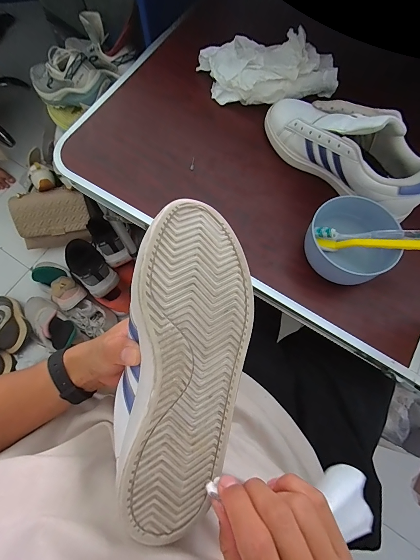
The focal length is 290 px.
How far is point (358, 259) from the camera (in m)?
0.357
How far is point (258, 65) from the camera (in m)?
0.452
